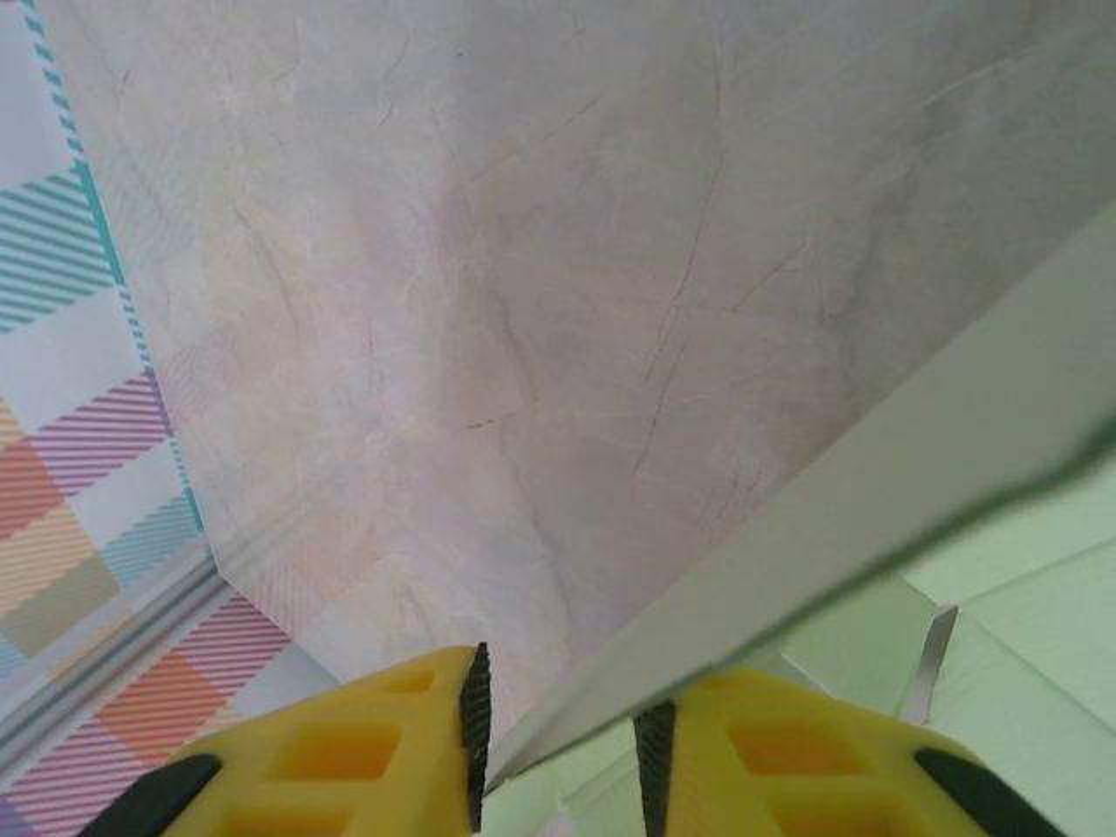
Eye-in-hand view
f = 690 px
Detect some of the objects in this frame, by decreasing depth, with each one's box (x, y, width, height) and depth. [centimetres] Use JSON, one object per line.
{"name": "colorful checkered cloth", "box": [0, 589, 335, 248], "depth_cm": 73.3}
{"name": "colorful checkered cloth", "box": [0, 0, 208, 708], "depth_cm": 55.4}

